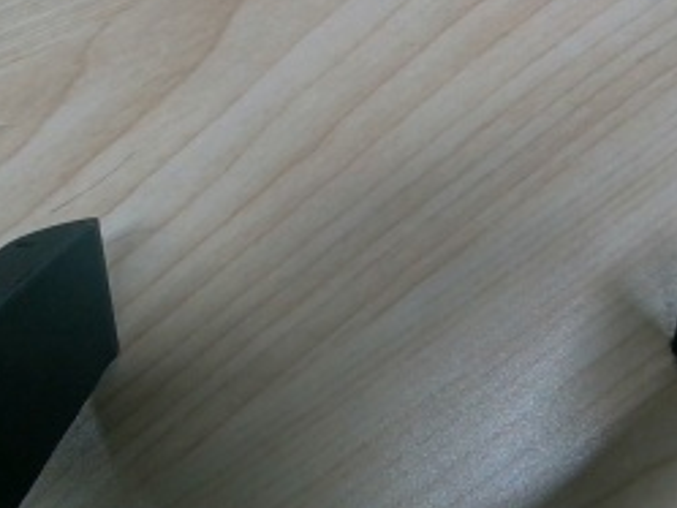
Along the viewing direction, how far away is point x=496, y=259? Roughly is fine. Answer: ~4 in
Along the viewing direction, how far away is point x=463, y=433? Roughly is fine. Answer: ~4 in
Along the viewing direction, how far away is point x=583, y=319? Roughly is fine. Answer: ~4 in
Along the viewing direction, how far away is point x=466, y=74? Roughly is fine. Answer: ~5 in
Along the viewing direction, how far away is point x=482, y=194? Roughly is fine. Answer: ~4 in
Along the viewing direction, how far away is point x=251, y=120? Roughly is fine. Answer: ~5 in
